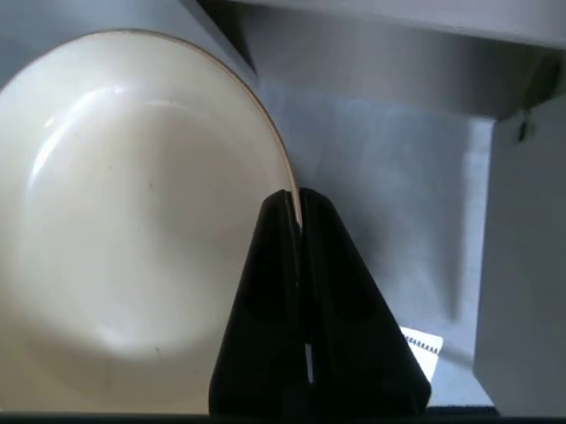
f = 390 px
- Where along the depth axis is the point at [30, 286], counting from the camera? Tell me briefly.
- Its depth is about 18.4 cm.
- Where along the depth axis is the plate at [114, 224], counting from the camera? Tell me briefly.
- Its depth is about 19.2 cm.
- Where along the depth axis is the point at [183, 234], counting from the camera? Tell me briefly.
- Its depth is about 18.8 cm.
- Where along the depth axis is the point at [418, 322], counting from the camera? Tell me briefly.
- Its depth is about 77.1 cm.
